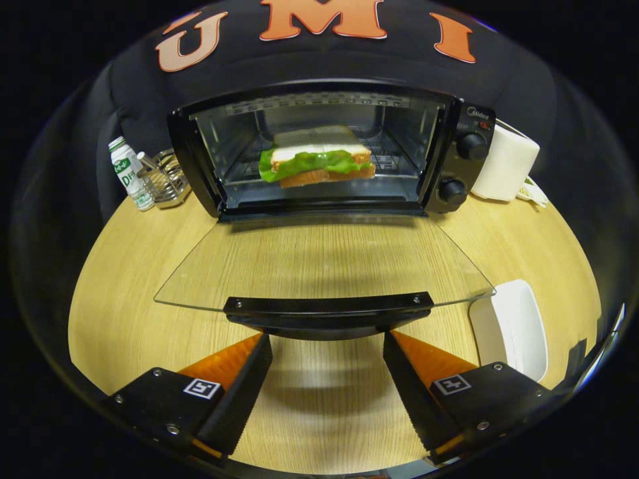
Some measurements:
Depth-wise, which is further back, the surface at (446, 248) or the sandwich at (317, 159)? Format: JSON

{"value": "surface at (446, 248)"}

Depth-wise, which is further back, the black toaster oven at (464, 159) or the surface at (296, 120)? Format: JSON

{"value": "surface at (296, 120)"}

Depth-wise, which is further back, the surface at (251, 138) or the surface at (307, 393)? Format: JSON

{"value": "surface at (251, 138)"}

Depth-wise, which is further back, the surface at (295, 252) or the surface at (496, 337)? Format: JSON

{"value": "surface at (295, 252)"}

If you measured straight from the surface at (251, 138) to the sandwich at (317, 159) with a ruler, what would you get, in inches? Format: JSON

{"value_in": 7.7}

How far apart, point to point, are the surface at (446, 248) and the surface at (147, 221), in inches? Format: JSON

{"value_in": 19.5}

What is the direct line distance between the black toaster oven at (464, 159) and the surface at (296, 120), in inches? Format: JSON

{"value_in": 11.9}

the surface at (147, 221) further than 20 inches from cam
Format: JSON

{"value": false}

